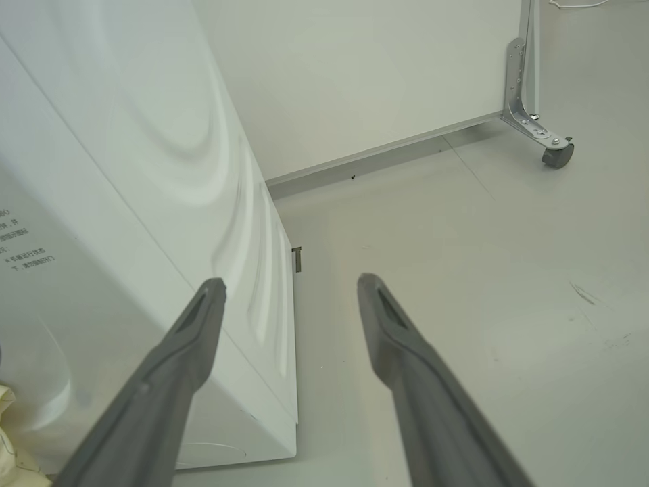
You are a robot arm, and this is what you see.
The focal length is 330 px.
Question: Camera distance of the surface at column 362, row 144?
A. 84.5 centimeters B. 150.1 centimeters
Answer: A

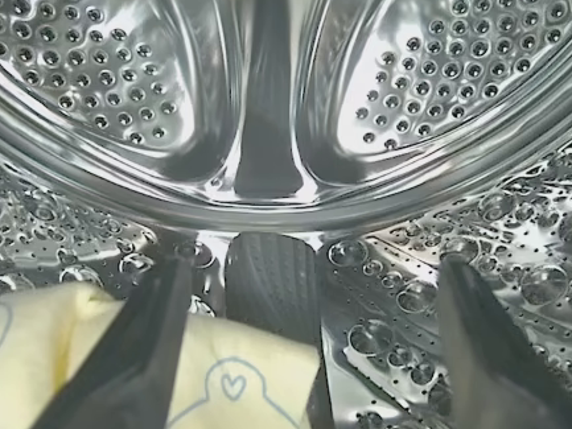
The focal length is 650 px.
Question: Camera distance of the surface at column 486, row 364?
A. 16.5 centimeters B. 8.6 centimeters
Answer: B

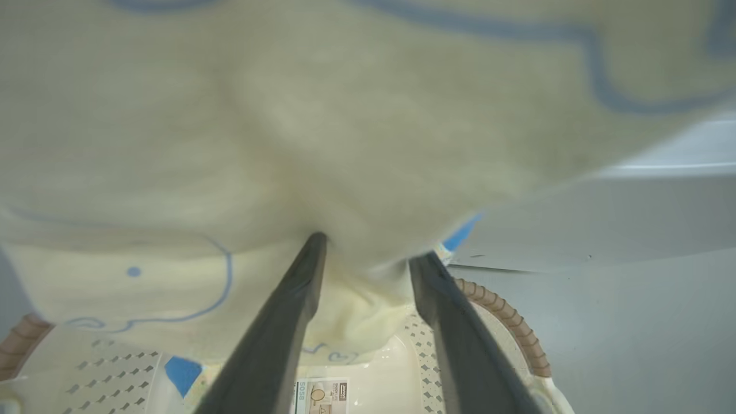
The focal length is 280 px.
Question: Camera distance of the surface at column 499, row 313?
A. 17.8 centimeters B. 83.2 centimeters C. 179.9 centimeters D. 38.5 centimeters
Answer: A

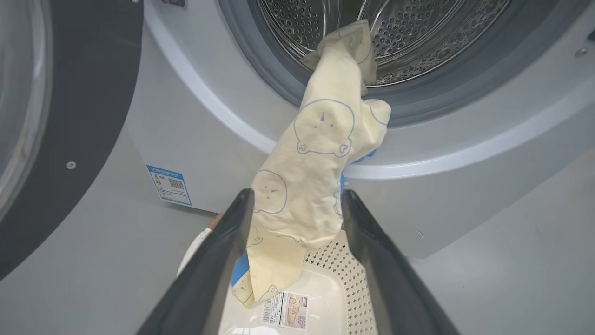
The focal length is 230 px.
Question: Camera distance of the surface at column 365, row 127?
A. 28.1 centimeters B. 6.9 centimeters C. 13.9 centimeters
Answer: A

